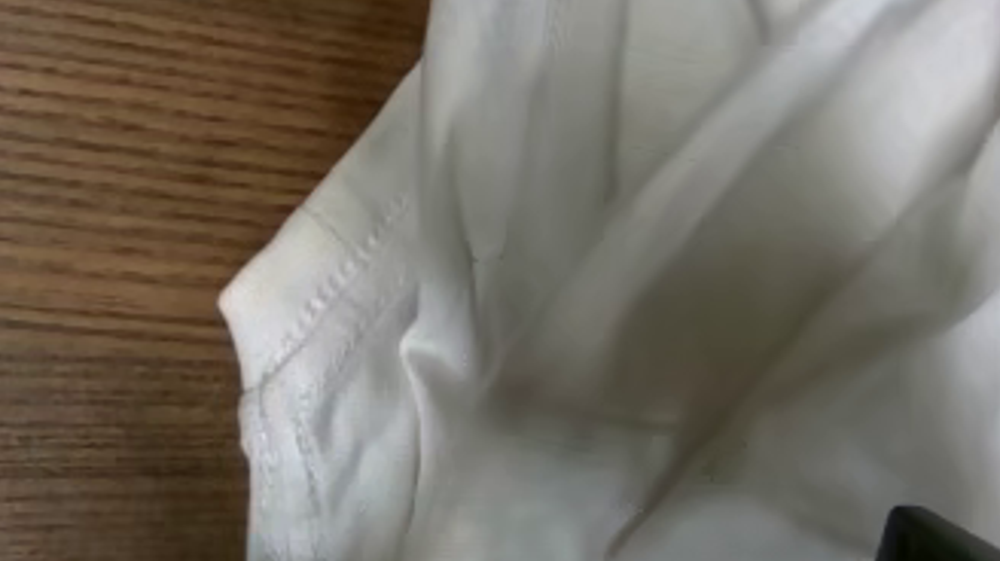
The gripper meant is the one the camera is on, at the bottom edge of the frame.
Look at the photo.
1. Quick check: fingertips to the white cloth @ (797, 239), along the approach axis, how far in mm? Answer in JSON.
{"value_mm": 70}
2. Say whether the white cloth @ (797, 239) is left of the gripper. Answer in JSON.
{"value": false}
